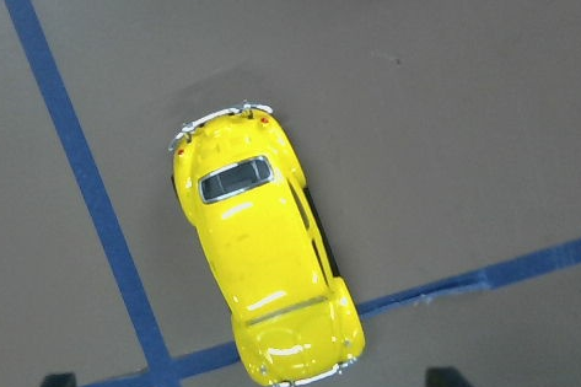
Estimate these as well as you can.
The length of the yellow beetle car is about 11 cm.
